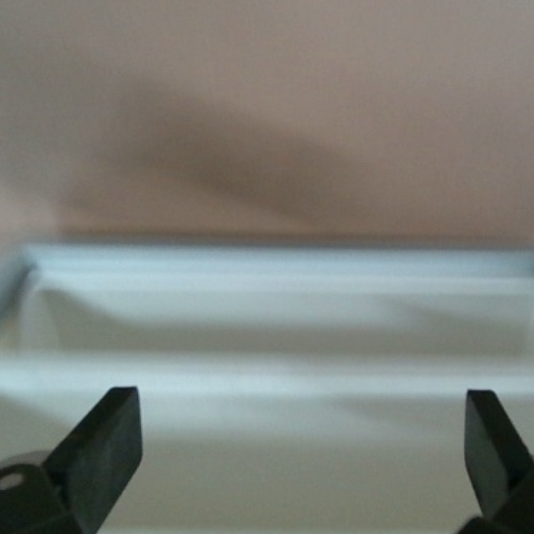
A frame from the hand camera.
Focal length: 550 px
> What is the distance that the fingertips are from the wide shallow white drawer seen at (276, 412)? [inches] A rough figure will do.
2 inches
